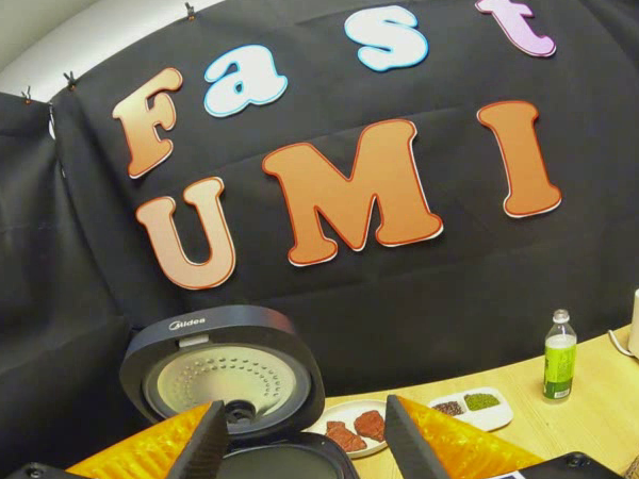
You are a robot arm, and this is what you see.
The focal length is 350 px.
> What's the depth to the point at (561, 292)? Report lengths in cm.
About 60.7 cm.
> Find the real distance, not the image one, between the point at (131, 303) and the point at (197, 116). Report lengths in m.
About 0.721 m.
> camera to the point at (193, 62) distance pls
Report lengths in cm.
About 82.9 cm.
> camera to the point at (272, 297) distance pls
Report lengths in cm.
About 83.4 cm.
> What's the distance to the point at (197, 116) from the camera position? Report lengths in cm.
About 83.8 cm.
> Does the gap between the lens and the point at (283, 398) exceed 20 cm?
Yep.
